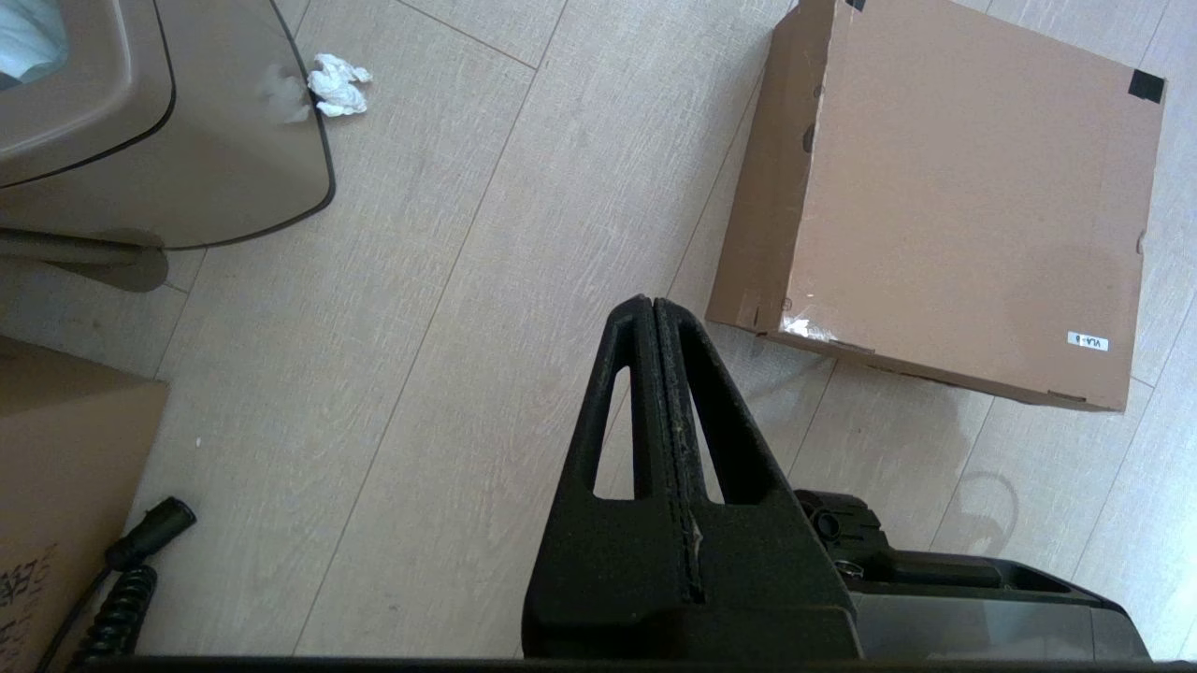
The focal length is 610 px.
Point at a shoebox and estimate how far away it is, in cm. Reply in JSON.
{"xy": [953, 197], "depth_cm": 52.6}
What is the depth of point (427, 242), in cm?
60.4
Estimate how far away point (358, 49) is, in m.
0.57
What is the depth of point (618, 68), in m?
0.62
